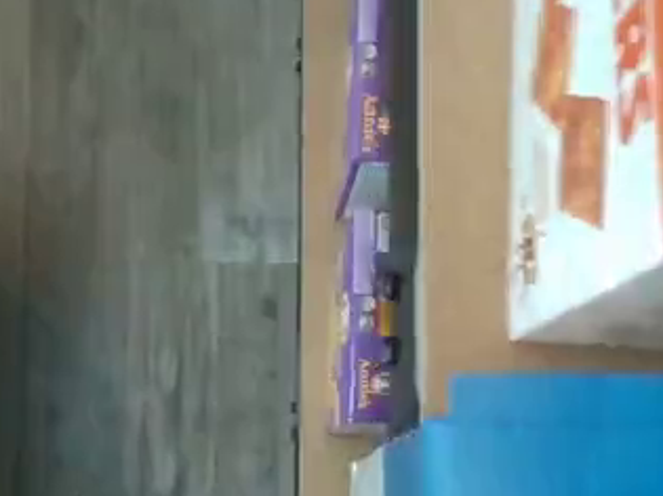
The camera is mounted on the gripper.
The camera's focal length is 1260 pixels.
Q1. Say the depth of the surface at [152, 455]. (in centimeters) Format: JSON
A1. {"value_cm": 103.5}

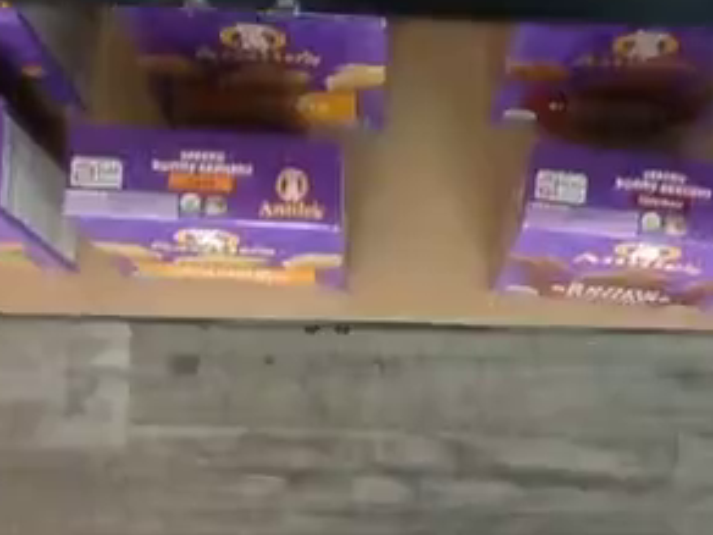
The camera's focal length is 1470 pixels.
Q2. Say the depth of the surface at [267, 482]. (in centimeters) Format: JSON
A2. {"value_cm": 98.4}

